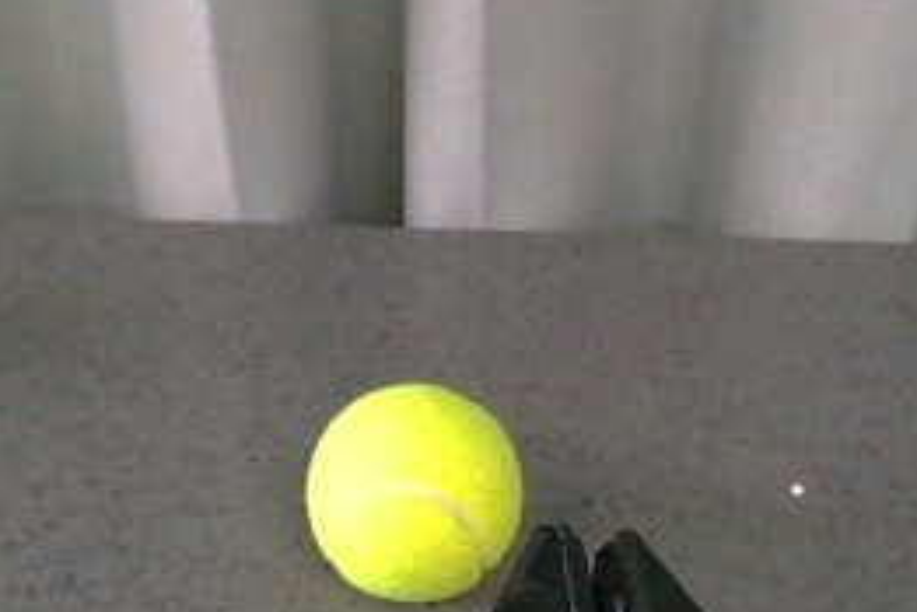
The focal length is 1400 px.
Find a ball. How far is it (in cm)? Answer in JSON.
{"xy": [414, 473], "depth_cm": 41.7}
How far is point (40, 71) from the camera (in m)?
0.656
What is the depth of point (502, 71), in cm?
59.1
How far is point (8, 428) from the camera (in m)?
0.525
